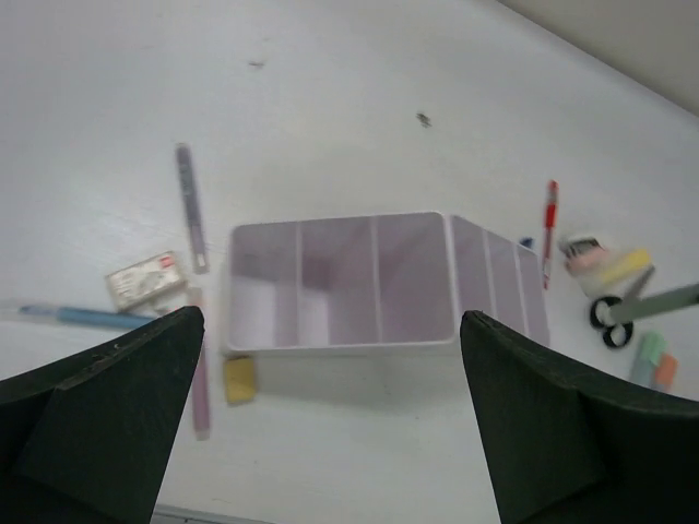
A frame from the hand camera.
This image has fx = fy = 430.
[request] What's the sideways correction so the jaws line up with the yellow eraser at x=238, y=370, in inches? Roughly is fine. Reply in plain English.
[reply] The left/right displacement of the yellow eraser at x=238, y=370 relative to the tool tip is 3 in left.
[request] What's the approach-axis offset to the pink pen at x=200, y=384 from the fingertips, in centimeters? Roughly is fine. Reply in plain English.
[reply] The forward distance from the fingertips along the approach axis to the pink pen at x=200, y=384 is 6 cm.
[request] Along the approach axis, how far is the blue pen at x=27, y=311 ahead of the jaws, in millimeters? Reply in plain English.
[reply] Looking down the gripper's axis, the fingertips are behind the blue pen at x=27, y=311 by 93 mm.
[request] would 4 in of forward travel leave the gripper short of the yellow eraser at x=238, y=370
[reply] no
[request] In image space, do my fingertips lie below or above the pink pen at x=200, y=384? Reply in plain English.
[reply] The fingertips appear above the pink pen at x=200, y=384 in the photo.
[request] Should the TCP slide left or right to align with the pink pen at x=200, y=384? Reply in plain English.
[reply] For alignment with the pink pen at x=200, y=384, the direction of travel is left.
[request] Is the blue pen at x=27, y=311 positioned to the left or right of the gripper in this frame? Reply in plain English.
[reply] From the hand's current position, the blue pen at x=27, y=311 is to the left.
